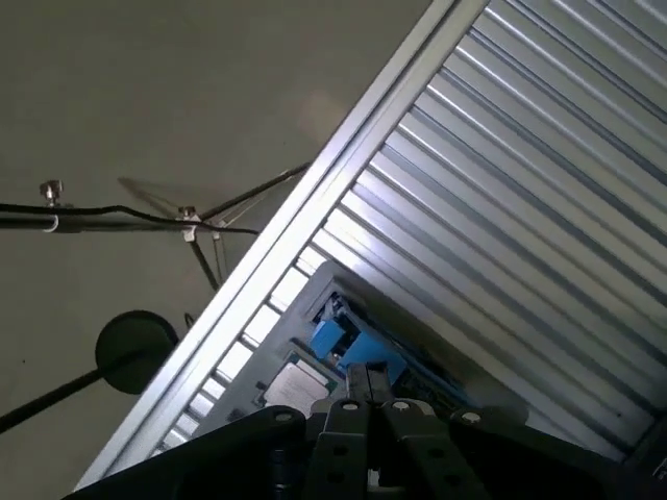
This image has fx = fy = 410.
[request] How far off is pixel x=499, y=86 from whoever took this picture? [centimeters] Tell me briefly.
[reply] That's 33.8 cm.
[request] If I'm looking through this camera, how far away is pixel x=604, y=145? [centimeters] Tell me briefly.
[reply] Roughly 33.7 cm.
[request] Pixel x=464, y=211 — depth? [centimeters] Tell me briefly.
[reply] Roughly 34.1 cm from the viewpoint.
